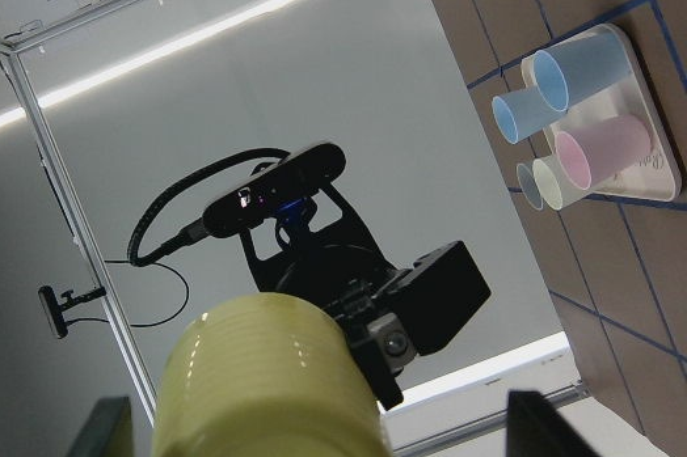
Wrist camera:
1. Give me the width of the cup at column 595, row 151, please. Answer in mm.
63
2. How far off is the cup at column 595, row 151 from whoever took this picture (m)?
0.702
